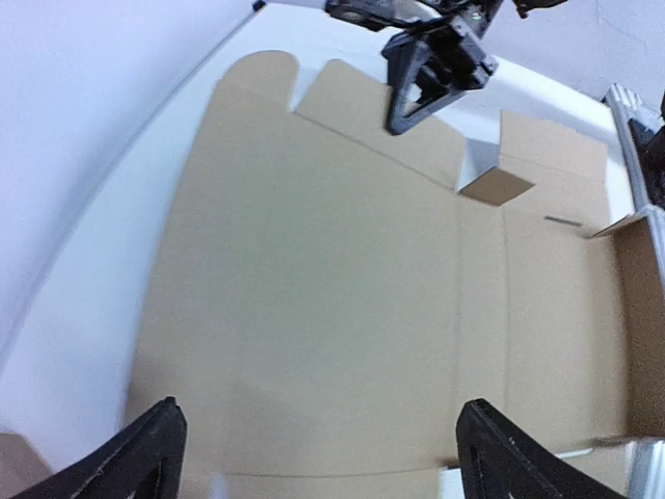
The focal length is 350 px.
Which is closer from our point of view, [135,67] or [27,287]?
[27,287]

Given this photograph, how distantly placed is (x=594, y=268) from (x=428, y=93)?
0.956 feet

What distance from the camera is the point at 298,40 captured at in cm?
52.6

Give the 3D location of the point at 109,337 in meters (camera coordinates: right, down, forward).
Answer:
(-0.214, 0.095, 0.304)

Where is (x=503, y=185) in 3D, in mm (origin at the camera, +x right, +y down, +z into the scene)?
(187, -60, 332)

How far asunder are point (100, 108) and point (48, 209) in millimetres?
147

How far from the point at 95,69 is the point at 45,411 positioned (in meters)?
0.401

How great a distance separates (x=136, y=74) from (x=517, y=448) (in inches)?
21.72

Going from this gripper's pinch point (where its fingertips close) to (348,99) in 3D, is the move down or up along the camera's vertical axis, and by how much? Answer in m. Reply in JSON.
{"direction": "up", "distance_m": 0.174}

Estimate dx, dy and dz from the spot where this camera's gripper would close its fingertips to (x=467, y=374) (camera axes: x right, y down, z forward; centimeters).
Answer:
(13.1, 6.6, 19.5)

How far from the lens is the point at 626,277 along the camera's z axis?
33.0 cm

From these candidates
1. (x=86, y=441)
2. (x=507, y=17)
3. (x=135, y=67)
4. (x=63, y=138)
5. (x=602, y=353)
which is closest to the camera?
(x=86, y=441)

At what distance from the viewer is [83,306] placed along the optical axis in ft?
1.040

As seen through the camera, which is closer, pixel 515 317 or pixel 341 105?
pixel 341 105

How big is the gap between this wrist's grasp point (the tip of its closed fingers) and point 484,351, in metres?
0.261

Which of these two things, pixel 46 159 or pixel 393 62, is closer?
pixel 393 62

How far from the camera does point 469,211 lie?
13.93 inches

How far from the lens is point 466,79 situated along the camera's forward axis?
0.871 feet

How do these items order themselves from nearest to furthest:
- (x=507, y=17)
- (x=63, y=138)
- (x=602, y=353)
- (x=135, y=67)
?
(x=602, y=353) → (x=63, y=138) → (x=135, y=67) → (x=507, y=17)

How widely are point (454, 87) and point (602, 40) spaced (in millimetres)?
499

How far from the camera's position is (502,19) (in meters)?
0.499

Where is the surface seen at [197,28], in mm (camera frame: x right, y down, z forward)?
(-213, -366, 503)

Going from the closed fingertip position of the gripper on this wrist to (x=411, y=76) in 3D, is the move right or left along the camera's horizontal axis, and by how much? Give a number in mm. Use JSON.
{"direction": "right", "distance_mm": 74}

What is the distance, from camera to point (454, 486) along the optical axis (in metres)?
0.245

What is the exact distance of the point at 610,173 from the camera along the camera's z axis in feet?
1.367

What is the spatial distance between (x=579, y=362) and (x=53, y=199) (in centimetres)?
63.6

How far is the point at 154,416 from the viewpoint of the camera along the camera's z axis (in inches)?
3.18
